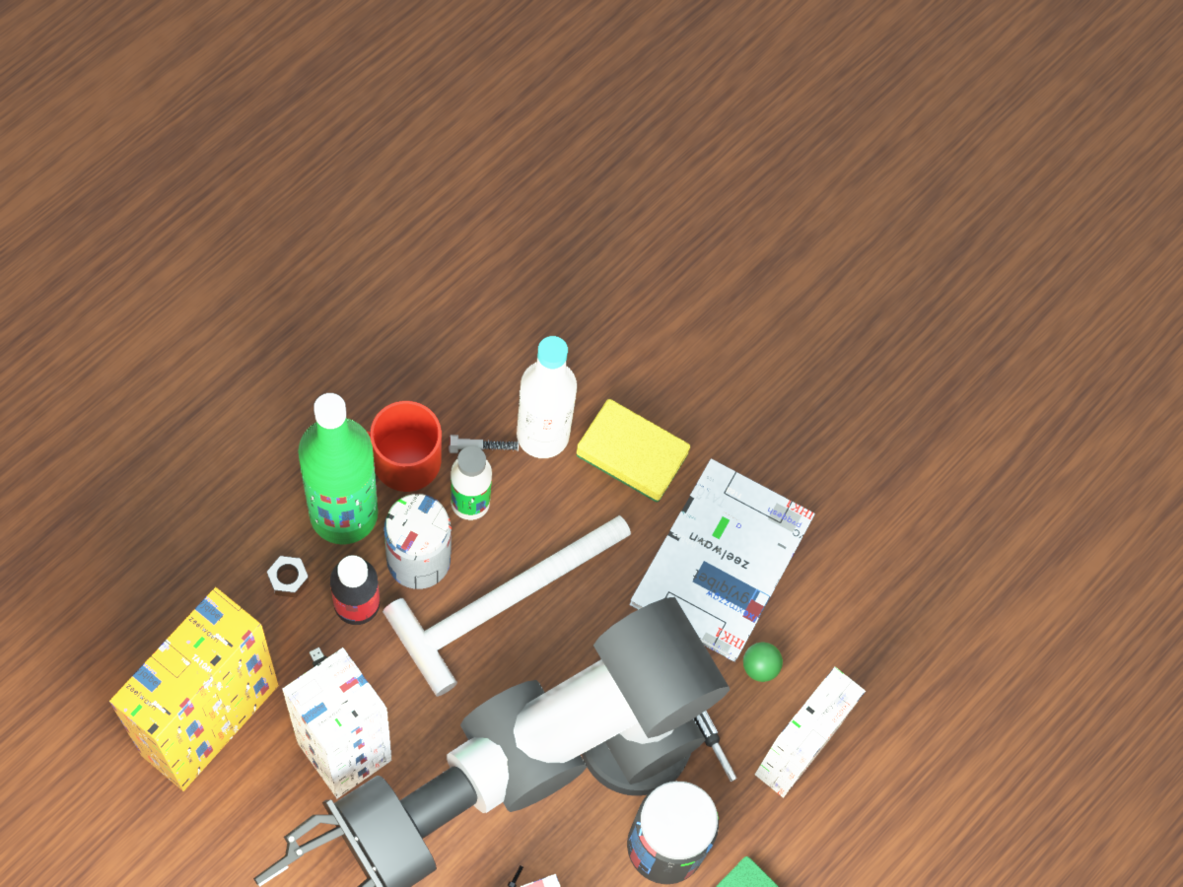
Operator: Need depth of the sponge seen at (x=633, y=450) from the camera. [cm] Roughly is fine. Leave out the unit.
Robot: 232
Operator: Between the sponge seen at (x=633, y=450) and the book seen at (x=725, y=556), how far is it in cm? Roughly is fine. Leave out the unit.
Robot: 16
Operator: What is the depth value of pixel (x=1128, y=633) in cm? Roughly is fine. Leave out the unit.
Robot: 231
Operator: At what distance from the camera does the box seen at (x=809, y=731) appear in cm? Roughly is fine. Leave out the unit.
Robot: 207
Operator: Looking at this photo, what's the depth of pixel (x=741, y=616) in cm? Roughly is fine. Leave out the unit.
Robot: 227
